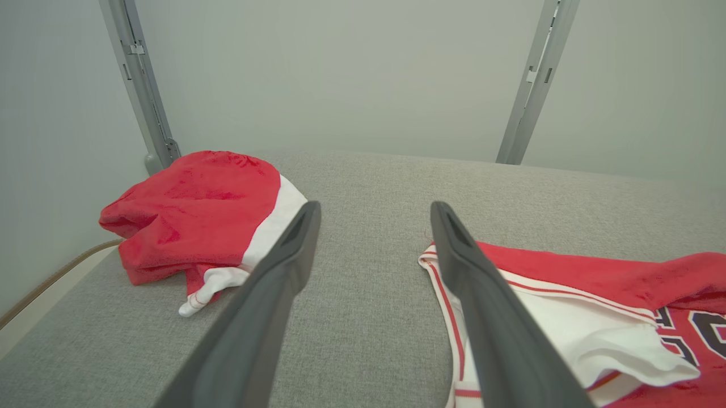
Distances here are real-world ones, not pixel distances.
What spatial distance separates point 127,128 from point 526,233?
82.3 centimetres

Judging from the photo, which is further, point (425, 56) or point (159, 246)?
point (425, 56)

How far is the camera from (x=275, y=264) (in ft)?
0.252

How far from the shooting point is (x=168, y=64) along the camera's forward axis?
2.349 feet

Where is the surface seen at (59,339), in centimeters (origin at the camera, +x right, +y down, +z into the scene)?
(-23.0, 10.9, 19.5)

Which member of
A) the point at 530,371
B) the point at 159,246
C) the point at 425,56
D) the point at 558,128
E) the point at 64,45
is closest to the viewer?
the point at 530,371

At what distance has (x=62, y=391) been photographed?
16.5 cm

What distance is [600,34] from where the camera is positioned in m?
0.607

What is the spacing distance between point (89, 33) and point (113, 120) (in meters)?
0.175

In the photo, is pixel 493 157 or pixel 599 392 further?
pixel 493 157

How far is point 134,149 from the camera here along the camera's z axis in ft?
2.151

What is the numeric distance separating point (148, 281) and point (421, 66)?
0.678 meters

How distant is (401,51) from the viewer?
0.662 m

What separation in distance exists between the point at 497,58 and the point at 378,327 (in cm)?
69.2

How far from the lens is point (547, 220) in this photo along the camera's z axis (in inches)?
12.77

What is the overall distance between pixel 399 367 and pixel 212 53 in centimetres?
81.1

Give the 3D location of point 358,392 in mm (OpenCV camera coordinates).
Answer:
(-2, 128, 177)

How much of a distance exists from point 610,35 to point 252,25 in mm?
840

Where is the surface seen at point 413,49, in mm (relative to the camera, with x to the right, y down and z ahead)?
(124, -353, 657)

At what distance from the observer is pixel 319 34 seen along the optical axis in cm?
65.7

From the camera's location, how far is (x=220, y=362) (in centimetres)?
5.7

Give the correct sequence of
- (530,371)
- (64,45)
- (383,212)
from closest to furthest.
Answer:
1. (530,371)
2. (383,212)
3. (64,45)

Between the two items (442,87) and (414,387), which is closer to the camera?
(414,387)
